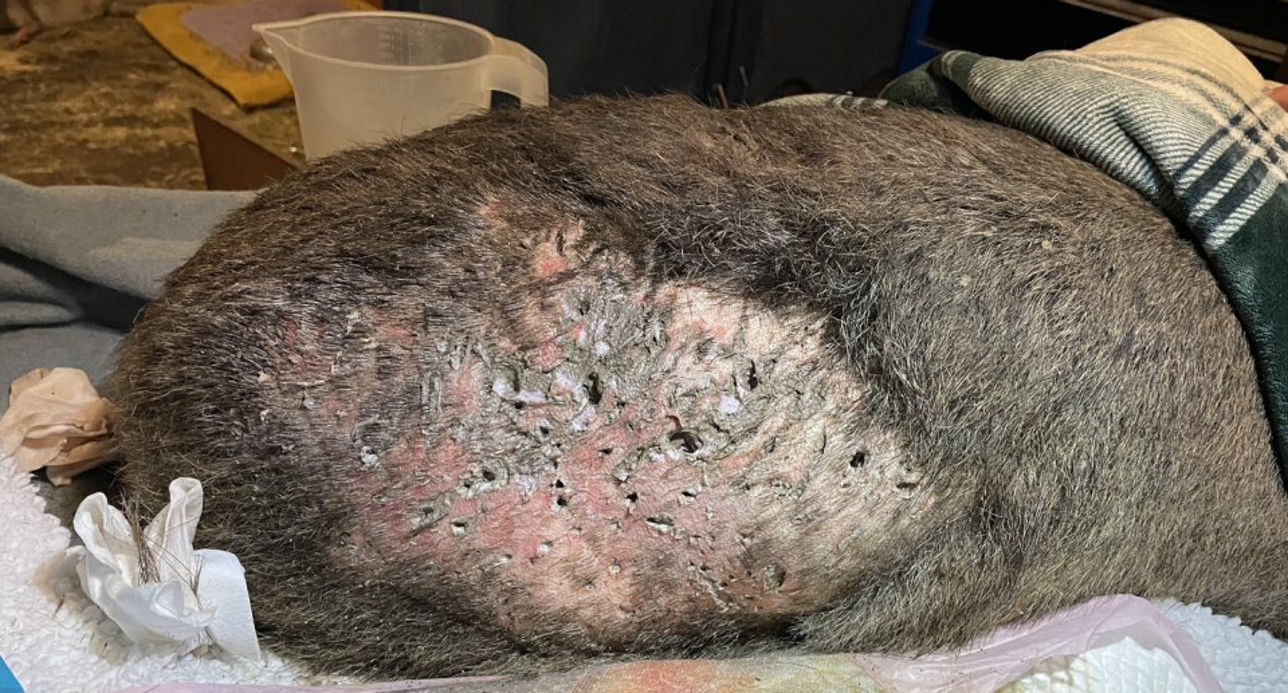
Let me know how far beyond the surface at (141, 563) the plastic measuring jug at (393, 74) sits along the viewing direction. 285 mm.
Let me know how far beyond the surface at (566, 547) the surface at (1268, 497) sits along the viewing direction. 80 mm.
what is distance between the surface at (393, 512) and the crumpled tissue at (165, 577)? 87 mm.
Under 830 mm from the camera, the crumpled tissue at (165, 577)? Yes.
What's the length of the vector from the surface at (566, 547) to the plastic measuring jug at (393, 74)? 390 mm.
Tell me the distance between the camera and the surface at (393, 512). 427 mm.
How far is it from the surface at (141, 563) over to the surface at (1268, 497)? 465 mm.
